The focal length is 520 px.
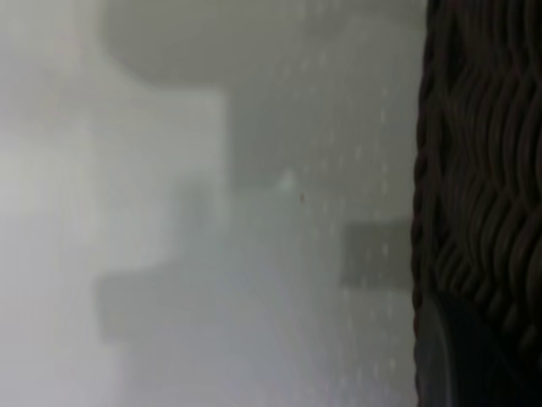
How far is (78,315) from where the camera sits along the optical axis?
171mm

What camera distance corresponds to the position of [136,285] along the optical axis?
17.0 centimetres

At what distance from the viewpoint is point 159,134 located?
6.15 inches

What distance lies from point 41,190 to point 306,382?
109mm

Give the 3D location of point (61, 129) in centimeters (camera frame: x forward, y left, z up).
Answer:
(15.6, 6.4, 2.4)

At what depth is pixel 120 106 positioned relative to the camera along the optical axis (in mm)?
156

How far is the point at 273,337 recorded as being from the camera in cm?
17.9

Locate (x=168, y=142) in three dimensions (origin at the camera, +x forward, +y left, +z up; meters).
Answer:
(0.157, 0.033, 0.020)

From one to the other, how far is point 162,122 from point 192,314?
6.4 cm

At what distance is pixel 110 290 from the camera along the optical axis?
6.69 inches

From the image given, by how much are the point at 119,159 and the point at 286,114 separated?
5.3 cm

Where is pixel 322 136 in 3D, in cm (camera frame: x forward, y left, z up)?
(16.4, -1.4, 2.3)

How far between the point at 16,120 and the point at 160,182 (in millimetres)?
44

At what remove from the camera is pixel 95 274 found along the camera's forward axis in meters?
0.168

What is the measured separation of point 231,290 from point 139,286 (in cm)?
3.0

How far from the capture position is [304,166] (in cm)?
16.6

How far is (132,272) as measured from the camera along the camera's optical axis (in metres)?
0.169

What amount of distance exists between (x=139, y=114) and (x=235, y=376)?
3.70 inches
